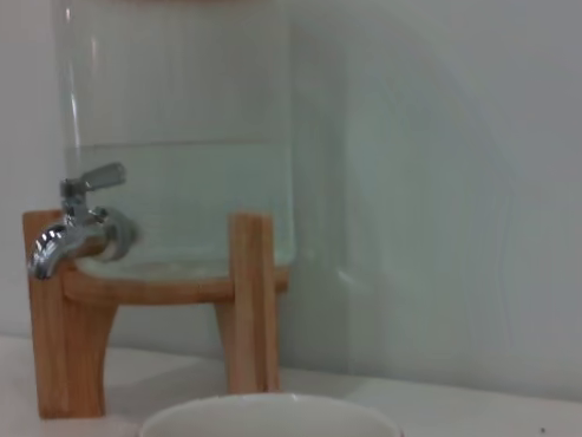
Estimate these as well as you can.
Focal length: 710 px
The depth of the faucet at <76, 233> is 16.0 in.
Of the surface at <399, 313> and the surface at <211, 152>, the one sitting further away is the surface at <399, 313>.
From the viewpoint of this photo, the surface at <4, 383> is 23.0 in away.
The distance from the camera to the surface at <74, 266> is 17.1 in.
The surface at <20, 341> has a depth from the camera of 28.7 in.
In camera coordinates, the surface at <423, 260> has a depth of 21.3 in.
The distance between the lens and the surface at <273, 23> is 18.1 in.
